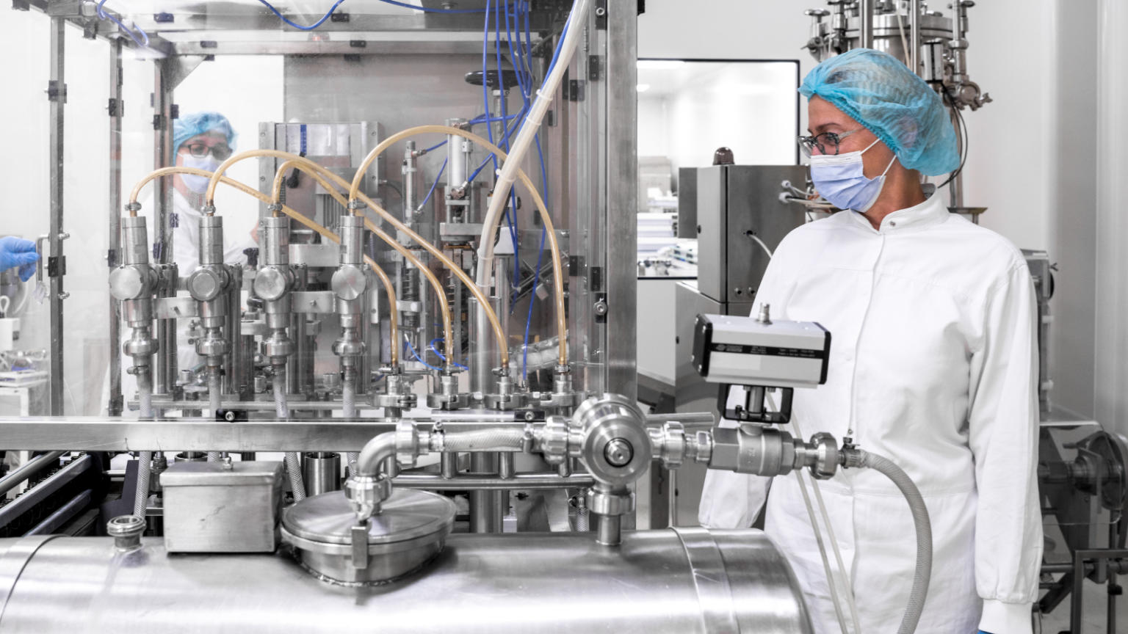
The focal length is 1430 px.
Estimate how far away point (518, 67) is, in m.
2.485
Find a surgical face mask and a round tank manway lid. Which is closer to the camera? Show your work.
Surgical face mask: pixel (846, 180), depth: about 250.2 cm
Round tank manway lid: pixel (381, 525), depth: about 190.4 cm
Compare the depths: 190.4 < 250.2
Answer: round tank manway lid
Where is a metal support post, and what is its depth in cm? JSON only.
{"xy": [58, 210], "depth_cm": 246.7}
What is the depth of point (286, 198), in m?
2.443
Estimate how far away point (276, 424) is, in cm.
227.7
